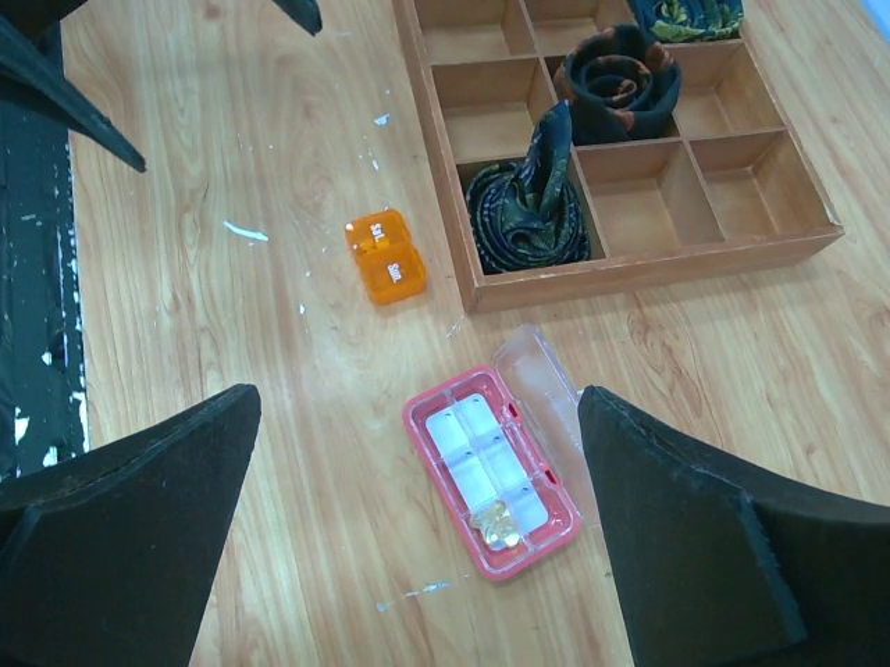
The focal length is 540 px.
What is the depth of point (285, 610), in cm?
29.9
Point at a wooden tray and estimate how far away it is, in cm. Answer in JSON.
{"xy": [659, 236], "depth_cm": 39.9}
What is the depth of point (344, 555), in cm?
31.1
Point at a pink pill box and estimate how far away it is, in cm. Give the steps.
Position in the image: (495, 431)
Edges: (468, 371), (563, 544)
Size in the image = sqrt((563 - 468)^2 + (544 - 371)^2) = 197 px
True size: about 11.4 cm
Distance from the camera = focal length * true size / size in the image = 540 * 11.4 / 197 = 31.2 cm
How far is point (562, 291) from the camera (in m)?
0.359
